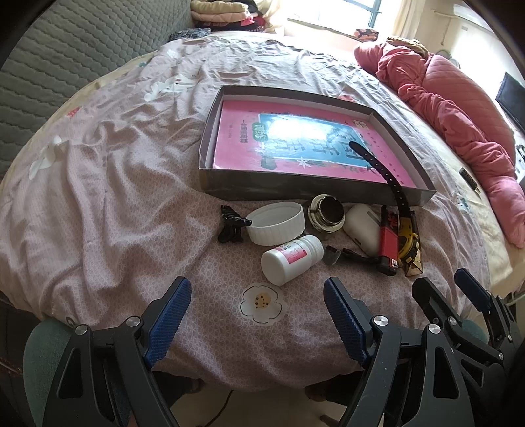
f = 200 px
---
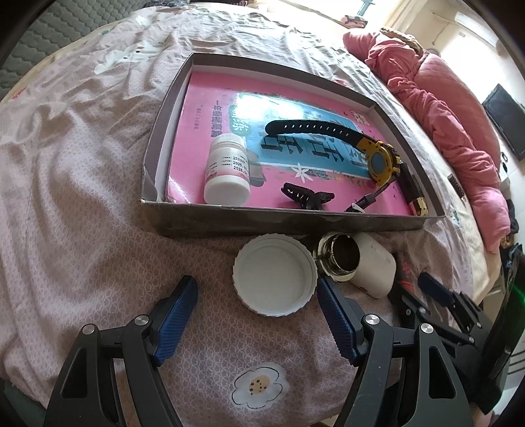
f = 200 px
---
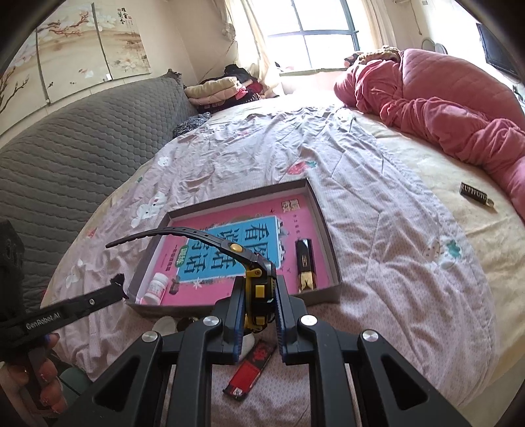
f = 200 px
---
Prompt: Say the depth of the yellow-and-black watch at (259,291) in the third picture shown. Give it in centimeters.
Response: 10.3

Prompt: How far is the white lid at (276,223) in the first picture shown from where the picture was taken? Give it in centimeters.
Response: 17.2

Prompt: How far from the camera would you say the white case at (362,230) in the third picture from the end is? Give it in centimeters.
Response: 18.6

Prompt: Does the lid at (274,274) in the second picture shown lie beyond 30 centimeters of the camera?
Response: No

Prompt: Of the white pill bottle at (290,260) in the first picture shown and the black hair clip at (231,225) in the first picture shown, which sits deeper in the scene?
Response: black hair clip

